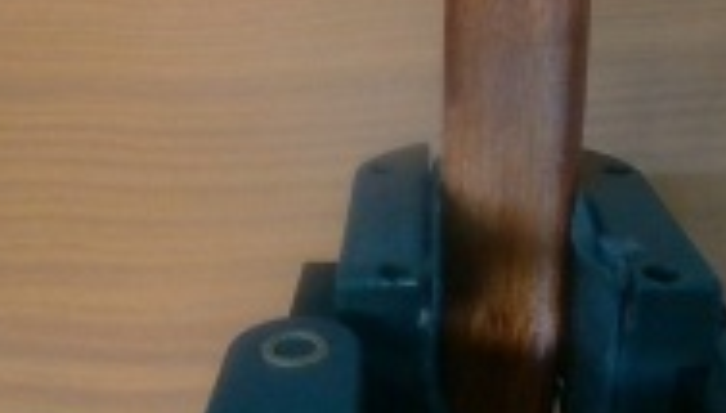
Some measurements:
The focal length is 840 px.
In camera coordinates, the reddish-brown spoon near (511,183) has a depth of 7.8 cm.
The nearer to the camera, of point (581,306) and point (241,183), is point (581,306).
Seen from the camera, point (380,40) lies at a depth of 14.3 cm.
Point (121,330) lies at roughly 14.9 cm from the camera.
